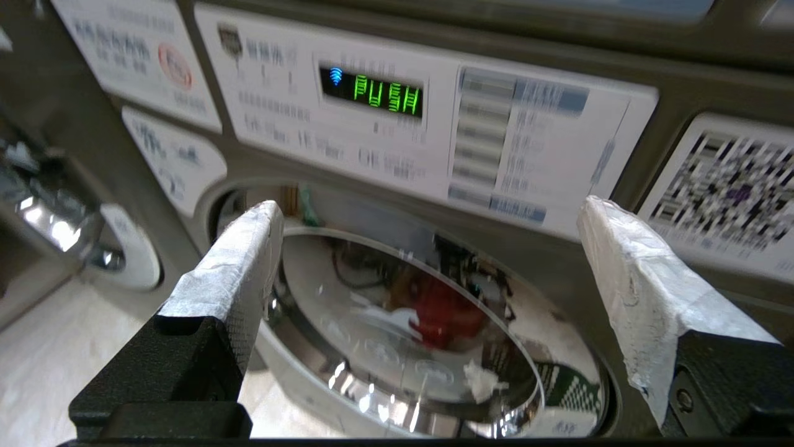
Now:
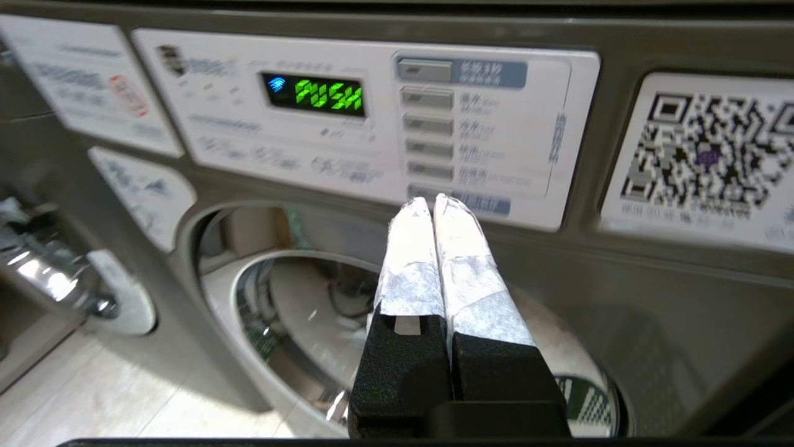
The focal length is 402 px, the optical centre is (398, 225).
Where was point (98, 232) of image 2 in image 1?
[110, 186]
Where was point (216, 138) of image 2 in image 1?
[261, 118]
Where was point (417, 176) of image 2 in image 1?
[461, 178]
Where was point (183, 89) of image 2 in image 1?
[236, 69]
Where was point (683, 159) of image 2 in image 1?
[715, 193]
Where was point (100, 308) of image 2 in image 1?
[106, 261]
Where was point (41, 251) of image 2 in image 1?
[47, 199]
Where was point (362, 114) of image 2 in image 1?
[417, 116]
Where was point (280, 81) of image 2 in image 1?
[339, 73]
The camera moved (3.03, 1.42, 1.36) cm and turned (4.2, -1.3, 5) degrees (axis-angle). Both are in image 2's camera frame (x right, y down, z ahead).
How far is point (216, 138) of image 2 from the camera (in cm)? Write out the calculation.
Same point in image 1: (261, 118)
Lens distortion: small
With the camera's turn undone = (261, 118) rotated by (-4.2, 1.3, -5) degrees = (266, 161)
Parallax in x = 266 - 216 = 50 px
Pixels from centre = 266 - 398 = -132 px
Depth = (focal length * move right - pixels from centre * move ahead) / parallax = (402 * 3.03 - (-132) * 1.36) / 50 = (1218.06 - (-179.52)) / 50 = 1397.58 / 50 = 28.0 cm
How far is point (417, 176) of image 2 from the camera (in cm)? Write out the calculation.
Same point in image 1: (461, 178)
Lens distortion: small
With the camera's turn undone = (461, 178) rotated by (-4.2, 1.3, -5) degrees = (467, 202)
Parallax in x = 467 - 417 = 50 px
Pixels from centre = 467 - 398 = 69 px
Depth = (focal length * move right - pixels from centre * move ahead) / parallax = (402 * 3.03 - 69 * 1.36) / 50 = (1218.06 - 93.84) / 50 = 1124.22 / 50 = 22.5 cm
